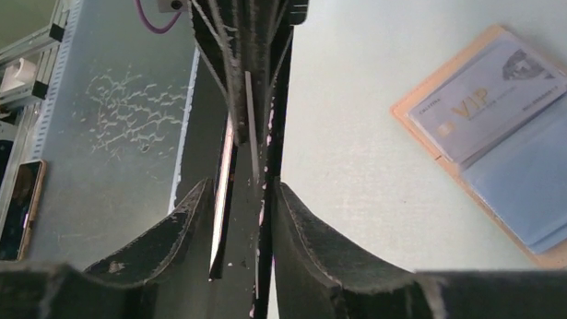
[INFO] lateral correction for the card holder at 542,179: right
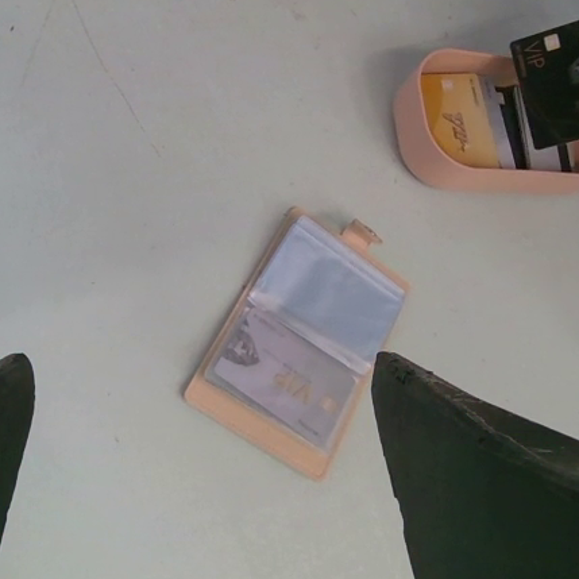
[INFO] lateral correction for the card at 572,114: right
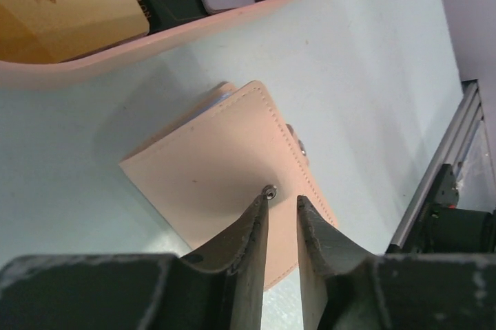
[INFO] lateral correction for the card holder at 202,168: left
